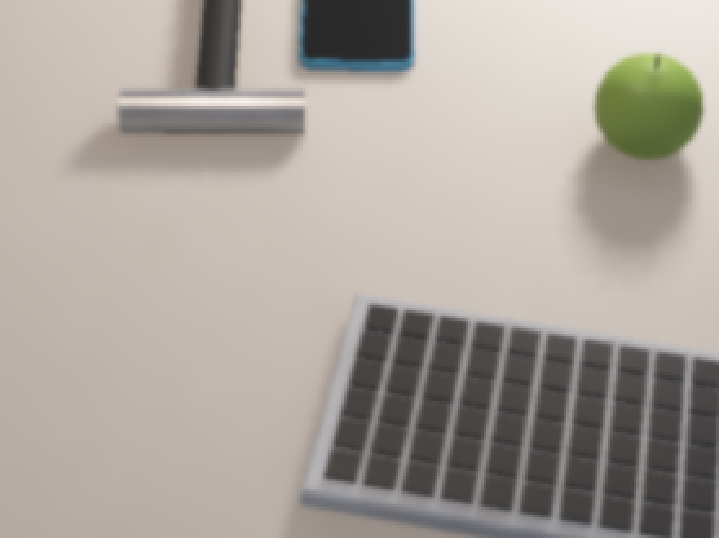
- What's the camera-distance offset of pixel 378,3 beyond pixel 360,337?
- Estimated 19.8 cm.
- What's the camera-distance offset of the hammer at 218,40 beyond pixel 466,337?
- Estimated 14.1 cm.
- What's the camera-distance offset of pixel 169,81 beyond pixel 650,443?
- Estimated 20.0 cm.
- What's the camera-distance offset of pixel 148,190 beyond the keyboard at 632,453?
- Estimated 14.1 cm.
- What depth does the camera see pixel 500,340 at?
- The camera is 84.0 cm from pixel 500,340.
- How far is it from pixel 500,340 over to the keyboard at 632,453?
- Roughly 9.3 cm.
